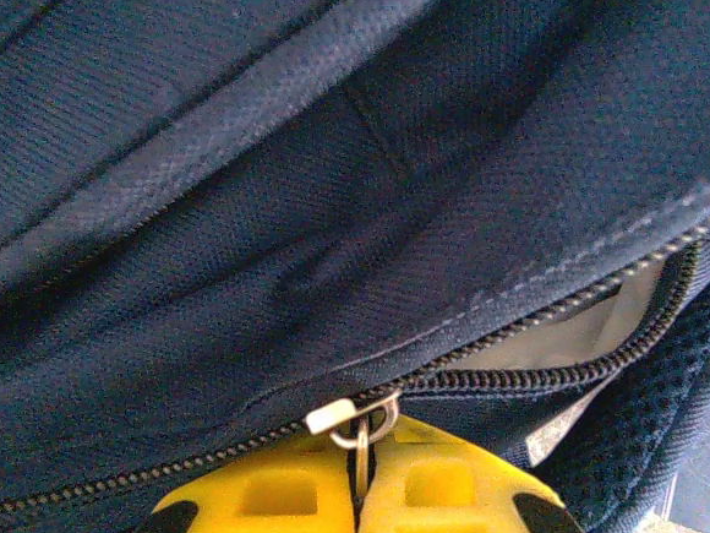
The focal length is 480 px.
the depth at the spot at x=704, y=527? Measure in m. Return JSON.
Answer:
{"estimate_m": 0.16}
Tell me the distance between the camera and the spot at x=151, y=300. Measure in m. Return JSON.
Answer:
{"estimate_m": 0.09}
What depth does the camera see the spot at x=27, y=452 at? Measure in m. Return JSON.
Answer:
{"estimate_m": 0.09}
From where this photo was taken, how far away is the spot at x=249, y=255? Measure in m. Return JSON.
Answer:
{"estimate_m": 0.09}
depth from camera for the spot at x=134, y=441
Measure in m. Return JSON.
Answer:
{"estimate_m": 0.09}
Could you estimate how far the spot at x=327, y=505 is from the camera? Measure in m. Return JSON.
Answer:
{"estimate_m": 0.06}
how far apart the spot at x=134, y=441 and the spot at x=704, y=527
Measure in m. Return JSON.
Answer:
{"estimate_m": 0.18}
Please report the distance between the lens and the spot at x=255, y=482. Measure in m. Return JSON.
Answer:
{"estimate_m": 0.07}
